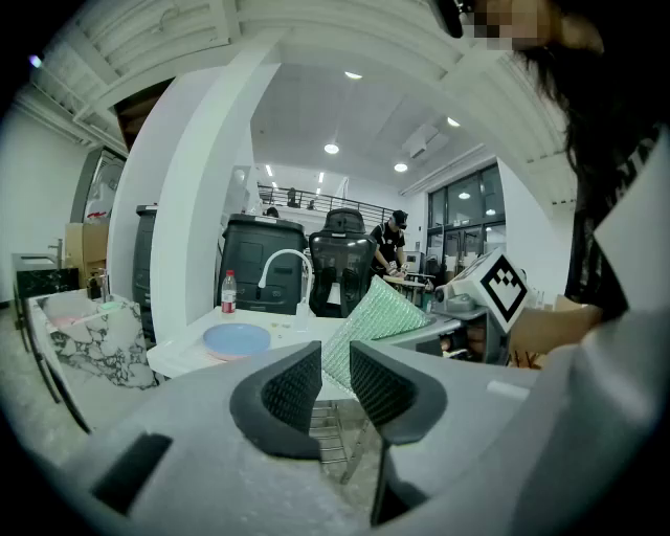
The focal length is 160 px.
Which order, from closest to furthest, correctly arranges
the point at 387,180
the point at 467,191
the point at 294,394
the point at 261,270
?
1. the point at 294,394
2. the point at 261,270
3. the point at 467,191
4. the point at 387,180

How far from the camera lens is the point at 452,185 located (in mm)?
4752

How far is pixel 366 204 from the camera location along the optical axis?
632.4cm

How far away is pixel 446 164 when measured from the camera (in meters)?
4.117

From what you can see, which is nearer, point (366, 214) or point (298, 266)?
point (298, 266)

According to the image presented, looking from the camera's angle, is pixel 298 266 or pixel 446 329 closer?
pixel 446 329

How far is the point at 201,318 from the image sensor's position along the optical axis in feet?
1.797

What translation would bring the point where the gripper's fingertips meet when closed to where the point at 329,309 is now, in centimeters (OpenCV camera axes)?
(-5.3, 29.0, 107.8)

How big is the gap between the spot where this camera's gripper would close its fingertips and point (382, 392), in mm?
46

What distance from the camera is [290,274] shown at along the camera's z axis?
104.2 cm

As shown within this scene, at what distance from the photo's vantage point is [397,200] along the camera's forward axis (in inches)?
262.94

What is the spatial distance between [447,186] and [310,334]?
23.192 feet

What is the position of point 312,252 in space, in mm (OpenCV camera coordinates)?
(-182, -97, 1260)

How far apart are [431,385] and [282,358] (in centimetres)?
7.7

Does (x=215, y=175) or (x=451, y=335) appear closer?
(x=451, y=335)

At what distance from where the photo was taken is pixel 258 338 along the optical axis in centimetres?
56.3

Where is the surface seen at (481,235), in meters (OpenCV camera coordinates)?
(4.389, -0.899, 3.717)

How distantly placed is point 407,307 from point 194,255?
0.779m

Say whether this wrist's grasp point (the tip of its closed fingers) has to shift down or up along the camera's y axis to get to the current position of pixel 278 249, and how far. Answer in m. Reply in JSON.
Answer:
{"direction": "up", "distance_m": 0.153}

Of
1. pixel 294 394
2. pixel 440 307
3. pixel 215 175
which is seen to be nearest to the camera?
pixel 294 394

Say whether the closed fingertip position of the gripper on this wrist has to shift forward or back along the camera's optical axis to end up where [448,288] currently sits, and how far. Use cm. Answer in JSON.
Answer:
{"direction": "forward", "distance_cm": 6.6}

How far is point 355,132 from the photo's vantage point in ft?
13.913

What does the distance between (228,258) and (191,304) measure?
430 mm

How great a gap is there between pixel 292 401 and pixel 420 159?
6.991 m

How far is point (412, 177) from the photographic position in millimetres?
5890

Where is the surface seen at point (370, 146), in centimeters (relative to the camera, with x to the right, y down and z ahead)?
(123.2, -420.2, 474.2)

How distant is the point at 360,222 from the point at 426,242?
6.075m
